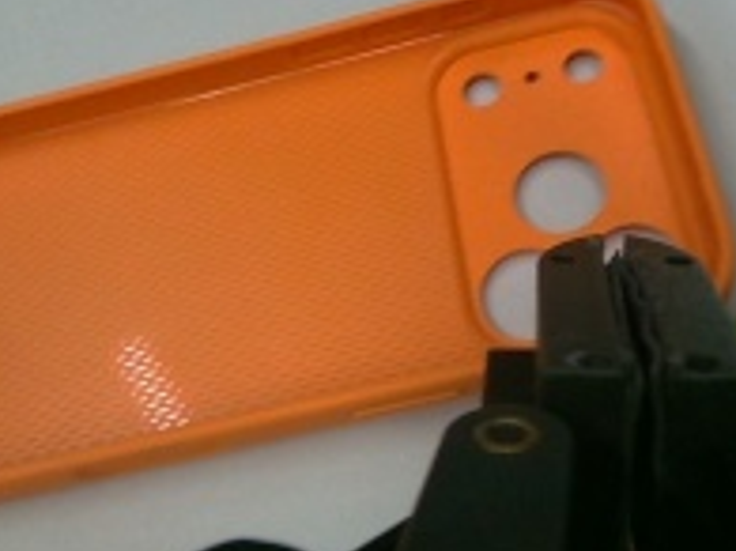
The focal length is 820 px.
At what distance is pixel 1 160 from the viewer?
0.186m

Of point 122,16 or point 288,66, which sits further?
point 122,16

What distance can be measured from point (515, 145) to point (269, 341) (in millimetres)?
57

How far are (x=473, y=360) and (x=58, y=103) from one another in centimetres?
10.2

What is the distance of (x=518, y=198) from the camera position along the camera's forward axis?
148 mm

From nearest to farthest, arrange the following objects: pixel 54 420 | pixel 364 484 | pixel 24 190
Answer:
pixel 364 484 < pixel 54 420 < pixel 24 190

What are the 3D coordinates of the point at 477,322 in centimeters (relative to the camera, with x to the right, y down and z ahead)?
(1.9, 0.8, 14.1)

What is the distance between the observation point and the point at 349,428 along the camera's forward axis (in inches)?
5.67

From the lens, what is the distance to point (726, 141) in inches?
5.52

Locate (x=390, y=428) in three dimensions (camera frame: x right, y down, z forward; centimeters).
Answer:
(0.5, 2.6, 14.2)

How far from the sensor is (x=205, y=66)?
17.2 cm

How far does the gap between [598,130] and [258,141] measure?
0.067 metres

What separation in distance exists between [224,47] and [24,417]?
82mm

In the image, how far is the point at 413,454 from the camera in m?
0.139

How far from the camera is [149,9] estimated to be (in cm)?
19.0

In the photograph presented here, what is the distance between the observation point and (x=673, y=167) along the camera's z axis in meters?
0.140

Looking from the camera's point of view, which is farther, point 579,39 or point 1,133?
point 1,133

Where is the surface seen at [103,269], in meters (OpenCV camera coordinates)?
(-0.049, -0.001, 0.169)

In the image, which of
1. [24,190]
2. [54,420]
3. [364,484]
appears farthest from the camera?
[24,190]

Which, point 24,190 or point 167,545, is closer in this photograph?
point 167,545

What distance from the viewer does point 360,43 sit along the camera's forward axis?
0.546 ft

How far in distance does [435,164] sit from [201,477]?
6.9 centimetres

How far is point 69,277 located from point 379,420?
6.9 cm
